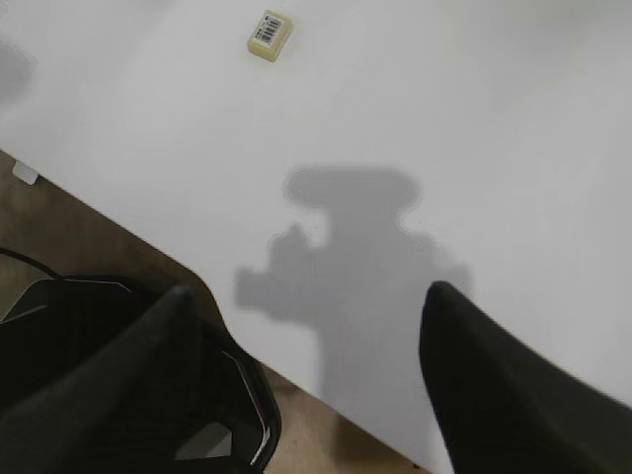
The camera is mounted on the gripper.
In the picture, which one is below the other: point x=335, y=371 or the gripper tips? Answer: Point x=335, y=371.
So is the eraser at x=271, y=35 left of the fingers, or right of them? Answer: Left.
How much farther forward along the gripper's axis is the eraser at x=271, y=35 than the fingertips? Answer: Approximately 28cm.
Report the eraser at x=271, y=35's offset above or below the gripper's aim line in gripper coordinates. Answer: Up by 5cm.
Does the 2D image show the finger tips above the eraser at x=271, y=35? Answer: No.
